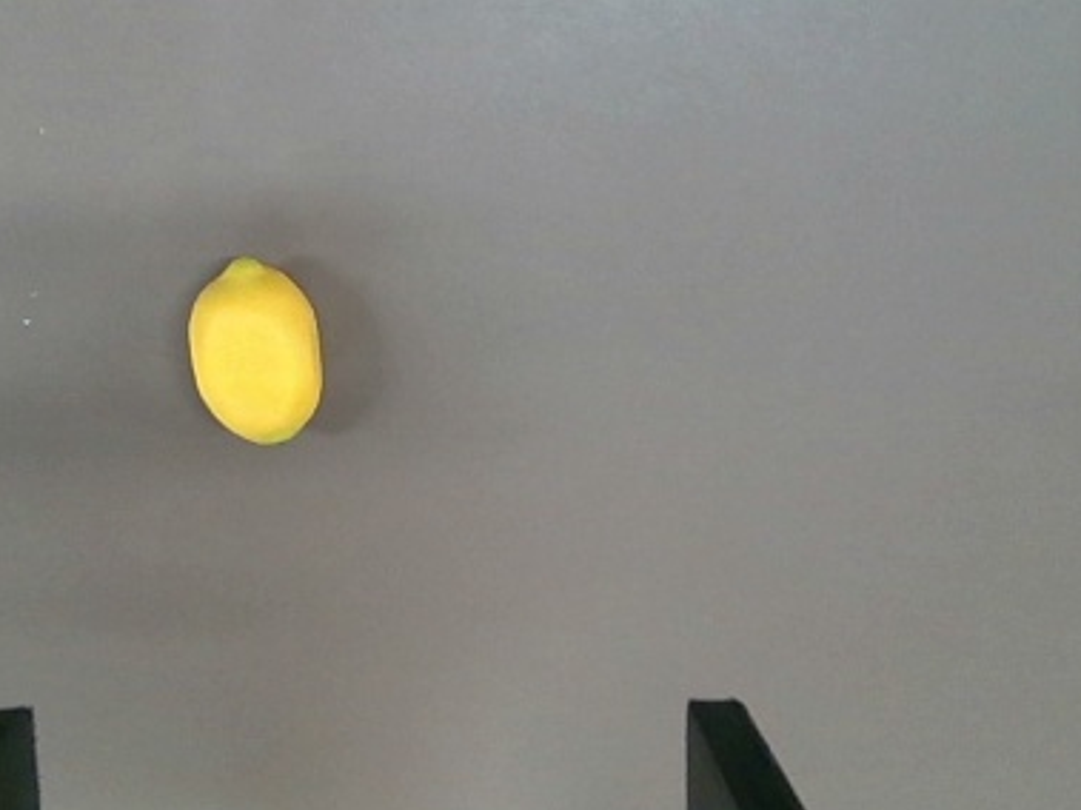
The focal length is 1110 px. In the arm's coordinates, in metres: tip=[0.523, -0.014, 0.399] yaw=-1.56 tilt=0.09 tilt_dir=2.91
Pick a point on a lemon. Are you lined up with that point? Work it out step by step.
Lemon: at (252, 332)
Spot straight below the gripper: (423, 274)
Gap right in the picture ≈ -0.078 m
Gap up in the picture ≈ -0.018 m
Picture right, in the arm's axes = (cos(yaw), sin(yaw)) = (cos(-1.56), sin(-1.56)) = (0.011, -1.000)
Picture up, in the arm's axes = (-sin(yaw), cos(yaw)) = (1.000, 0.011)
Move = gap right × picture right + gap up × picture up = -0.078 × (0.011, -1.000) + (-0.018) × (1.000, 0.011) = (-0.019, 0.078) m
New position = tip + move = (0.523, -0.014) + (-0.019, 0.078) = (0.504, 0.064) m
Length of the move = √((-0.019)² + 0.078²) = 0.080 m
Lined up (within 0.02 m)? 0.080 ≥ 0.02, so no
